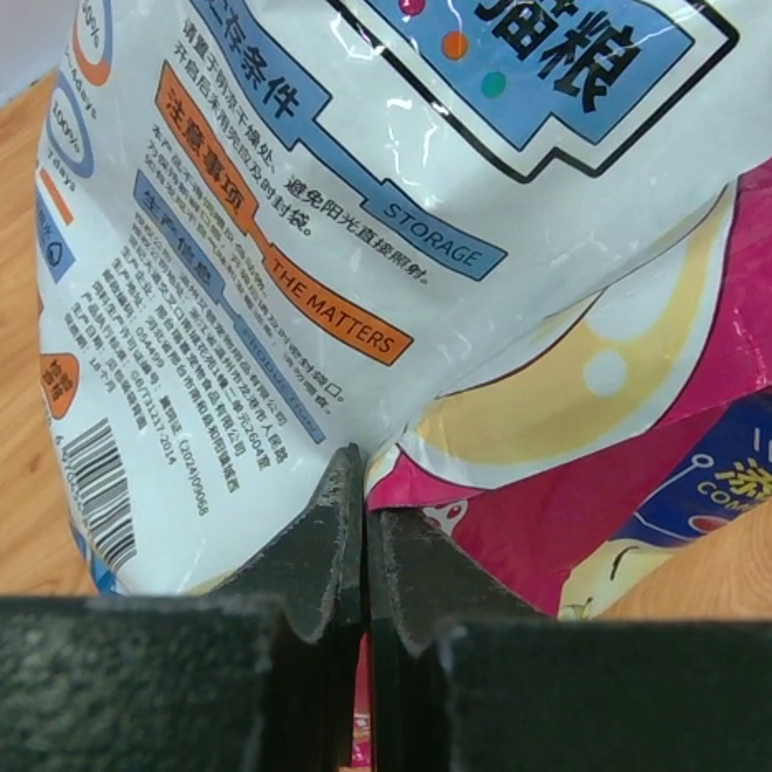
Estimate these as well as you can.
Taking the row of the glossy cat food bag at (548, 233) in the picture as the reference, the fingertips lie below it.
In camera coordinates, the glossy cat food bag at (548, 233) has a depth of 103 mm.
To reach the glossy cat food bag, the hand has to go right.
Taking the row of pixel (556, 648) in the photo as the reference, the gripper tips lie above it.
